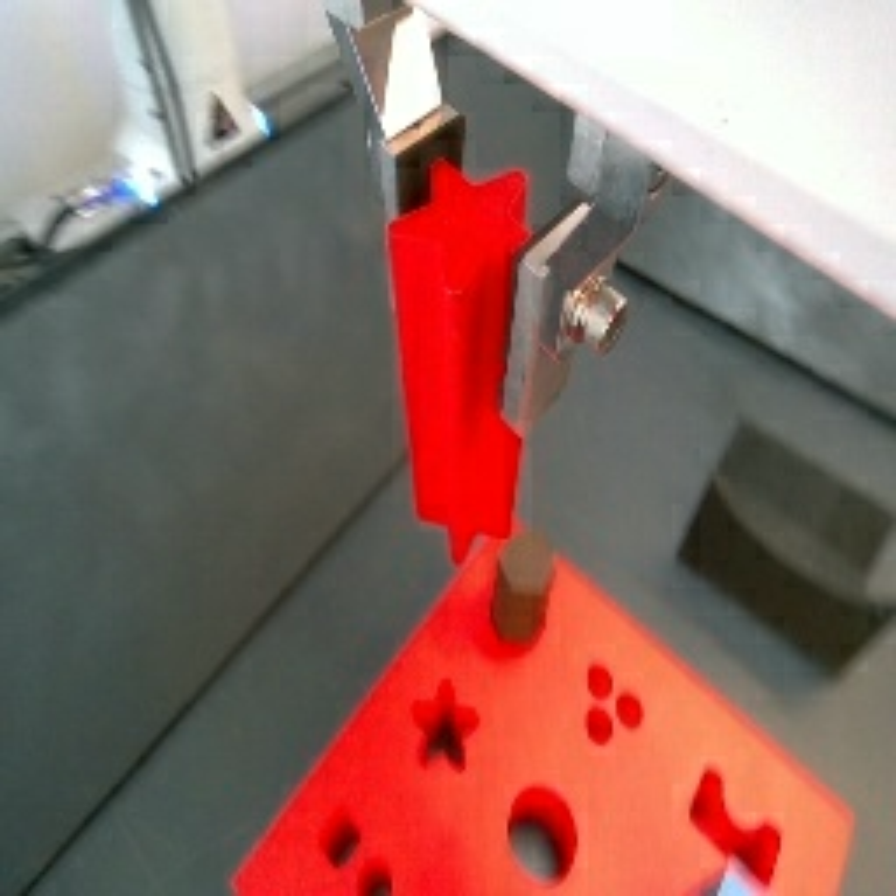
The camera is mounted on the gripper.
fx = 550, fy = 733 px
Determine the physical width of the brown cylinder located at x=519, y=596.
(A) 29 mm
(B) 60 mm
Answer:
A
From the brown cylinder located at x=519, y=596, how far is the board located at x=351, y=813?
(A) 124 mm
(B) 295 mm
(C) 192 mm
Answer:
A
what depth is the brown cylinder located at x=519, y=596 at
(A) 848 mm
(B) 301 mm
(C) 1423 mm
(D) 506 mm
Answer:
B
